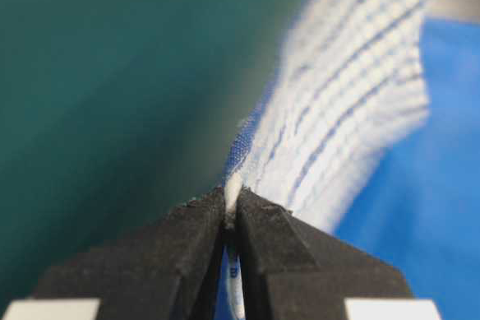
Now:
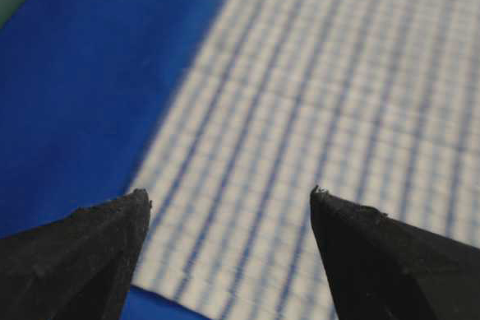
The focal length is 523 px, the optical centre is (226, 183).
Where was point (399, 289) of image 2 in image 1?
on the gripper
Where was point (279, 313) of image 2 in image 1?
out of view
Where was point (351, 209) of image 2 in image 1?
on the gripper
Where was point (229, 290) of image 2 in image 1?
out of view
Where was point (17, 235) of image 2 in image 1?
on the gripper
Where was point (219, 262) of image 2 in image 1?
out of view
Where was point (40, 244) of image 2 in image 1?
on the gripper
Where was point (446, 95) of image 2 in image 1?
out of view
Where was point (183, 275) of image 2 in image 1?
out of view
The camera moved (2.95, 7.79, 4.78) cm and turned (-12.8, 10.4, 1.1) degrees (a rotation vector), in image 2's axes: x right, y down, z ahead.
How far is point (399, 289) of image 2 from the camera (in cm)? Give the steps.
Same point in image 1: it moves with the camera, so can't triangulate
Estimated depth ≈ 9.7 cm
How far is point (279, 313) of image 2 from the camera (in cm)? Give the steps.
Same point in image 1: out of view, so can't triangulate
Estimated depth ≈ 27.6 cm
